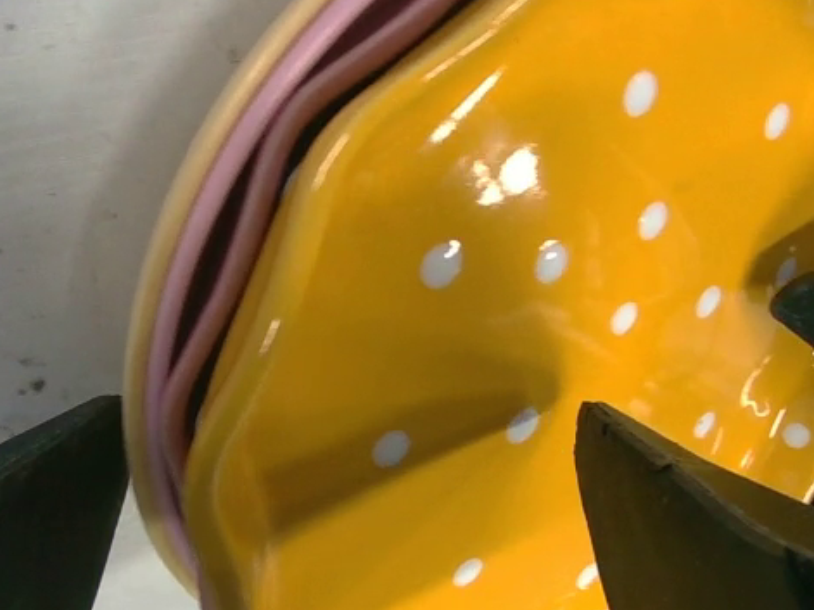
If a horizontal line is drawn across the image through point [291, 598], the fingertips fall above it.
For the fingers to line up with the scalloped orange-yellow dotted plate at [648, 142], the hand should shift 0.056 metres right.
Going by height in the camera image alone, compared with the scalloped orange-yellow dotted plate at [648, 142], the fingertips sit lower.
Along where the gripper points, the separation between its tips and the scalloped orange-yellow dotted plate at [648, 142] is 0.036 metres.
